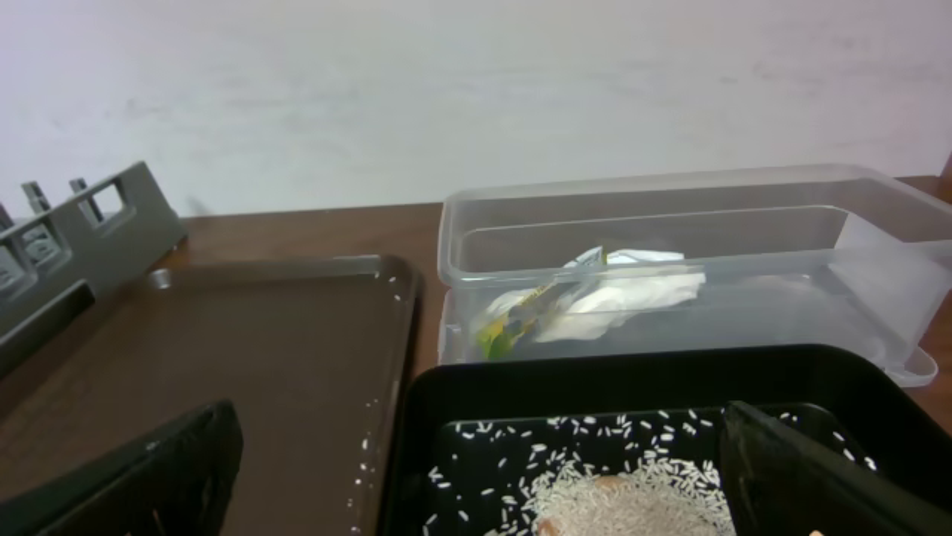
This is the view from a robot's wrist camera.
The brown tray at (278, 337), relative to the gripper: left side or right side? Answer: left
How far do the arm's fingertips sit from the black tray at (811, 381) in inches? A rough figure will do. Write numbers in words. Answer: eleven inches
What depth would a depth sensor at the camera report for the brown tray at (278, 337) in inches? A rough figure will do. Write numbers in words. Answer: sixteen inches
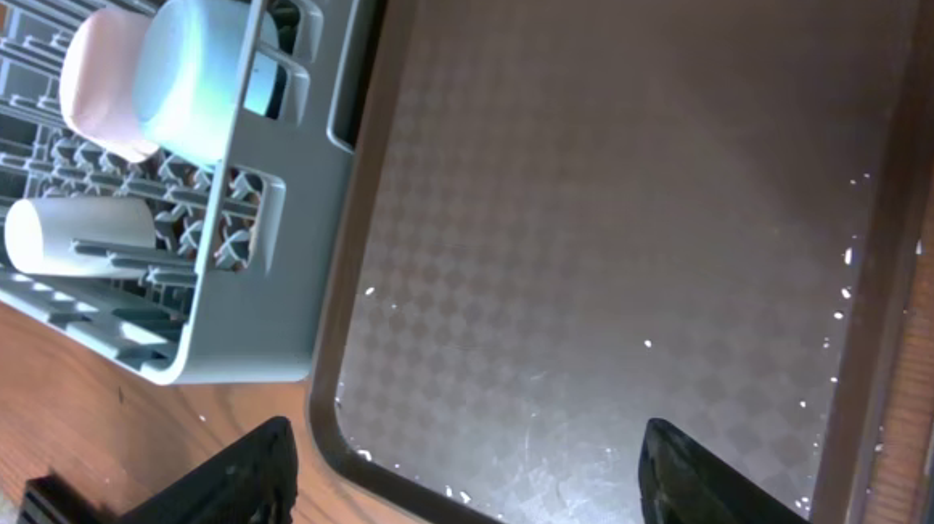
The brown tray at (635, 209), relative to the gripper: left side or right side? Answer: right
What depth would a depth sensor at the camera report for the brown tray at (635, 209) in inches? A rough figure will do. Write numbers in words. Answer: eleven inches
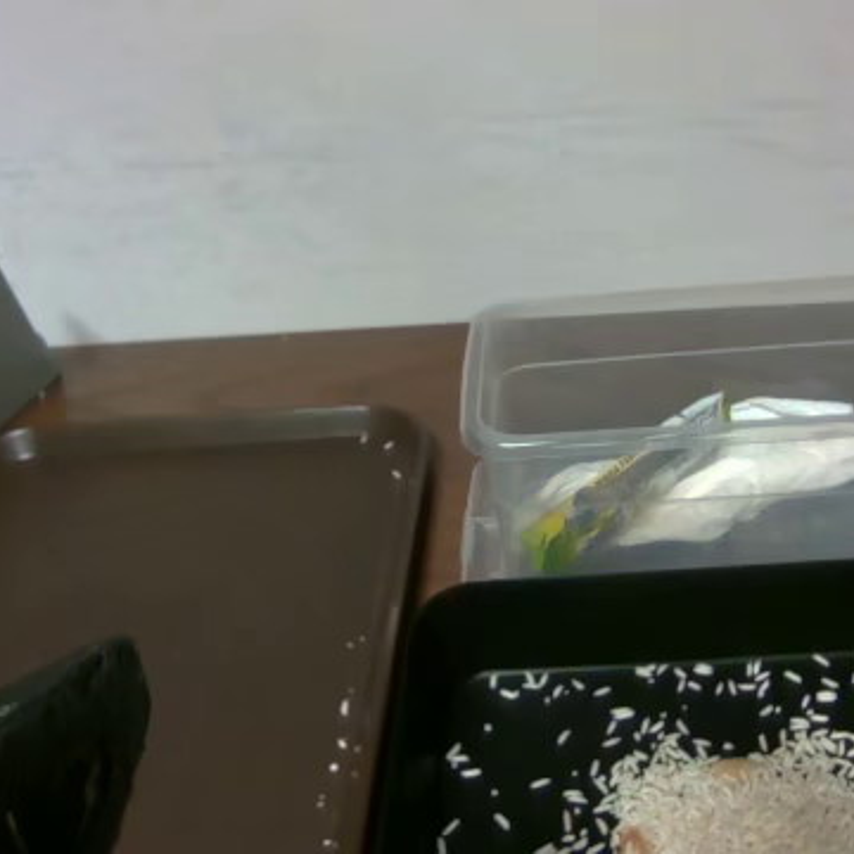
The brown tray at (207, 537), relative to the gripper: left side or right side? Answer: left
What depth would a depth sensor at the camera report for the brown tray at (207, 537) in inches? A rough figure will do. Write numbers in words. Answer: sixteen inches
